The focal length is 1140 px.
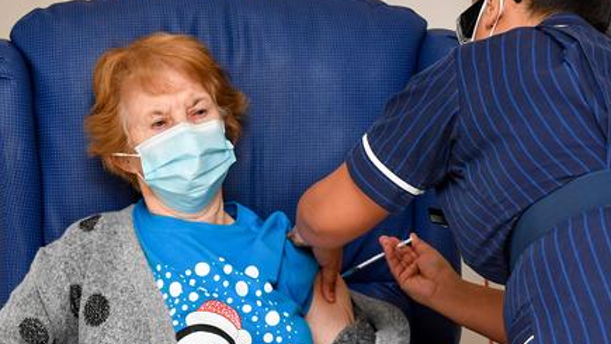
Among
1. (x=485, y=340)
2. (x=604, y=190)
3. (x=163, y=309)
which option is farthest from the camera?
(x=485, y=340)

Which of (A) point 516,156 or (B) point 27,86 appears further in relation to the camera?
(B) point 27,86

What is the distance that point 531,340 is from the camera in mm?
1203

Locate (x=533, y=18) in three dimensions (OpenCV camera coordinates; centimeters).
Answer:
(29, -19, 141)

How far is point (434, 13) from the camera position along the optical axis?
324cm

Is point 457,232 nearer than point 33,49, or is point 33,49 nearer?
point 457,232

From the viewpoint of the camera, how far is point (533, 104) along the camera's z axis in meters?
1.26

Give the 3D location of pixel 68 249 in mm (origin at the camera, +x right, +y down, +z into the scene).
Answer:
(-329, 107, 1596)

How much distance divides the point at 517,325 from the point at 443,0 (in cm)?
210

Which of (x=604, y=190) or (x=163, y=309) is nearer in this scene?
(x=604, y=190)

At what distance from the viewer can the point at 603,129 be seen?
1233 millimetres

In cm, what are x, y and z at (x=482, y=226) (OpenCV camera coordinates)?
(21, 6, 133)

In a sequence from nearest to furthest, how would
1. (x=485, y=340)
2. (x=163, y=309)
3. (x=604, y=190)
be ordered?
1. (x=604, y=190)
2. (x=163, y=309)
3. (x=485, y=340)

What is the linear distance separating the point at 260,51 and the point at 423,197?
35cm

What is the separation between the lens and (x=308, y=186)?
69.1 inches

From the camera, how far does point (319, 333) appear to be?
165cm

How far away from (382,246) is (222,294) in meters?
0.25

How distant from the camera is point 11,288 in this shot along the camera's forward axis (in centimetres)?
166

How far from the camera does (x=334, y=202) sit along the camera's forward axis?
4.74ft

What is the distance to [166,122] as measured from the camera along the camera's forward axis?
1.64 meters

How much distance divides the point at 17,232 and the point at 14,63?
250 mm

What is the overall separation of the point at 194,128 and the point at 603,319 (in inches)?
27.0

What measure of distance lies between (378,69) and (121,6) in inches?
16.3
